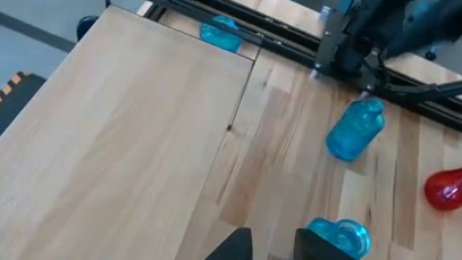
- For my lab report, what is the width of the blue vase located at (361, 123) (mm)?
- I'd estimate 59 millimeters.
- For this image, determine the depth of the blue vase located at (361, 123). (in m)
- Estimated at 0.569 meters.
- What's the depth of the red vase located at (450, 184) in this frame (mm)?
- Its depth is about 590 millimeters.
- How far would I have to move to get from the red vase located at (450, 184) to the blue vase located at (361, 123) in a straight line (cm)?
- The distance is about 18.0 centimeters.
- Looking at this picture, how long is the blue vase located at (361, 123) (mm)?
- Roughly 116 millimeters.
